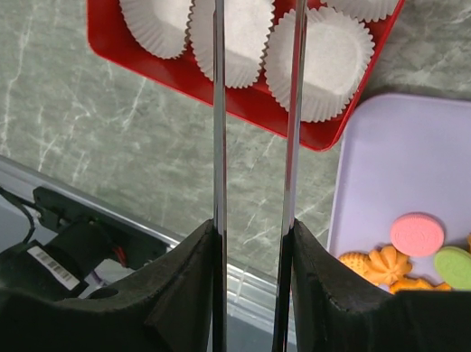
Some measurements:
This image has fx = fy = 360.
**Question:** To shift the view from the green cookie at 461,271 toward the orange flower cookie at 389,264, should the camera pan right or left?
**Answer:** left

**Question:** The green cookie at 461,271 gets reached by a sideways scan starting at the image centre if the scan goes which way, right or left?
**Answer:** right

